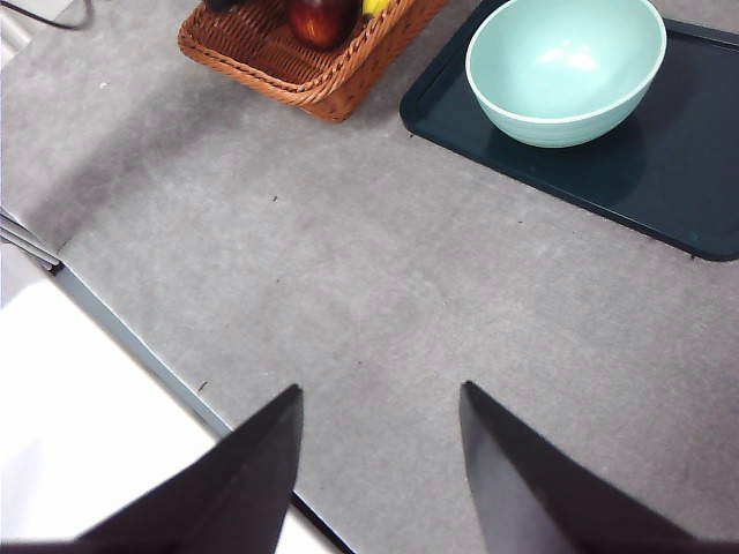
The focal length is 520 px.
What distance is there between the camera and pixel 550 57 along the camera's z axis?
1.271ft

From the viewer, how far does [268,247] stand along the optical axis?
409 mm

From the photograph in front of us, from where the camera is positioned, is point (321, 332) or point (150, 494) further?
point (321, 332)

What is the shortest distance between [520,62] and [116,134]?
40.0 centimetres

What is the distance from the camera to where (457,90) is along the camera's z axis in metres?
0.420

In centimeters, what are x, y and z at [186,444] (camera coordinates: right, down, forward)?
(-13.1, 11.6, 35.7)

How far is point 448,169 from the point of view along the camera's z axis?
0.392 metres

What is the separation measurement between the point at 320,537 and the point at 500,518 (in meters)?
0.247

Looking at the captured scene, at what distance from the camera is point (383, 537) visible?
0.966 ft

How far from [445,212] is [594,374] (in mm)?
148

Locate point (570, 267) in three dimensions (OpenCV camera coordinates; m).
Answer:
(0.121, -0.005, 0.330)

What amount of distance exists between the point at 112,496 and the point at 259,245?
20.3cm

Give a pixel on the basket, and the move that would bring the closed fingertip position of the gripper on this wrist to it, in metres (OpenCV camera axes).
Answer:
(300,64), offset (-0.073, -0.224, 0.356)

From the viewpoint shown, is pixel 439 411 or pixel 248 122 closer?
pixel 439 411

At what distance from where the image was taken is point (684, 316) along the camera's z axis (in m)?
0.297

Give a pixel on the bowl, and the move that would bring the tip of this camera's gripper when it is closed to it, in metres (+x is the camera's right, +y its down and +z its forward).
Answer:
(566,64), offset (0.137, -0.186, 0.263)

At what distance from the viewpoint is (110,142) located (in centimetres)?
53.0

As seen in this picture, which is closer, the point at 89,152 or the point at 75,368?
the point at 75,368

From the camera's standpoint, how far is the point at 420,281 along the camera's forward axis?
35.6cm
